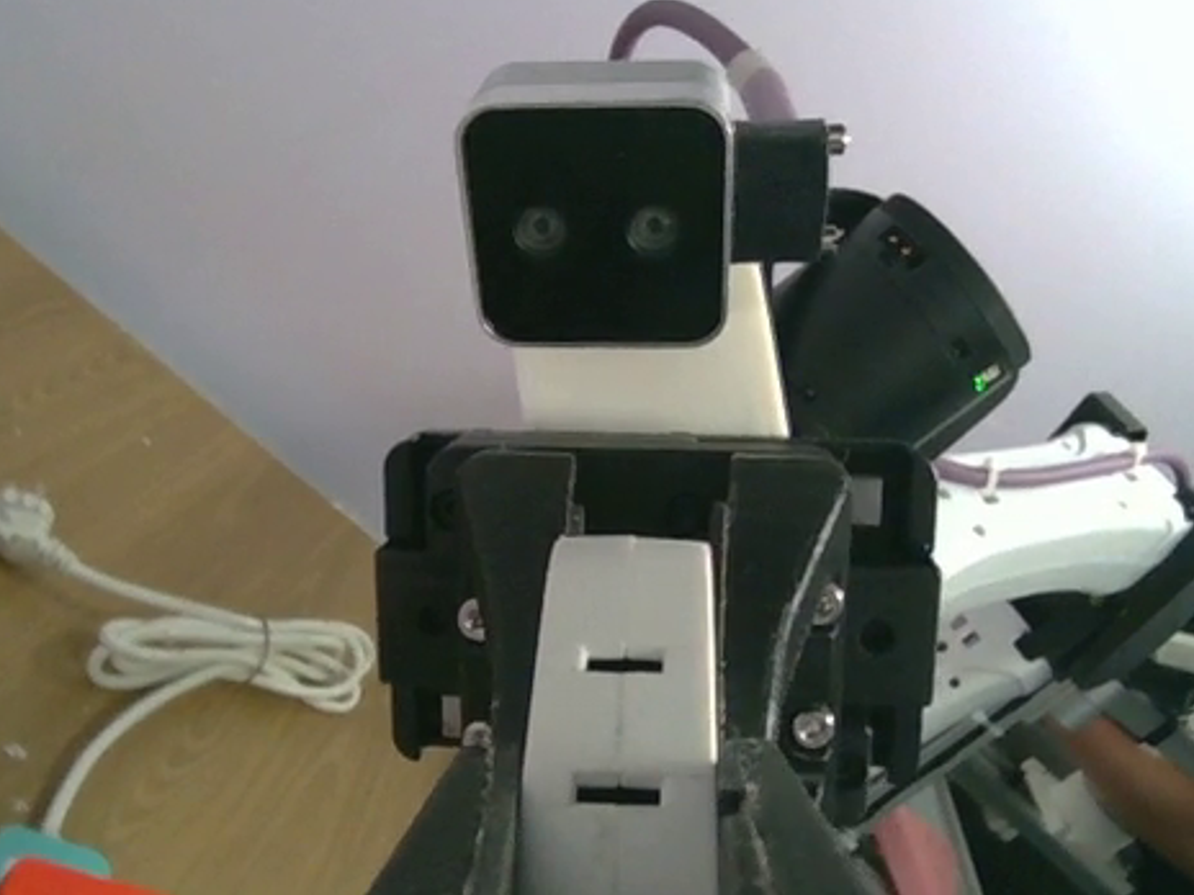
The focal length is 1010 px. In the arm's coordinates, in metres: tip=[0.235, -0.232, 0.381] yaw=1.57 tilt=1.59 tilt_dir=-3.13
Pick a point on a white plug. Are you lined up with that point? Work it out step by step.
White plug: at (618, 664)
Spot straight below the gripper: (621, 804)
Gap right in the picture ~ -0.009 m
Gap up in the picture ~ 0.004 m
Picture right, in the arm's axes = (cos(yaw), sin(yaw)) = (cos(1.57), sin(1.57)) = (0.001, 1.000)
Picture up, in the arm's axes = (-sin(yaw), cos(yaw)) = (-1.000, 0.001)
Move = gap right * picture right + gap up * picture up = -0.009 * (0.001, 1.000) + 0.004 * (-1.000, 0.001) = (-0.004, -0.009) m
Target = tip + move = (0.235, -0.232) + (-0.004, -0.009) = (0.231, -0.241) m
Distance to move = sqrt((-0.004)**2 + (-0.009)**2) = 0.010 m
Lined up (within 0.02 m)? 0.010 < 0.02, so yes
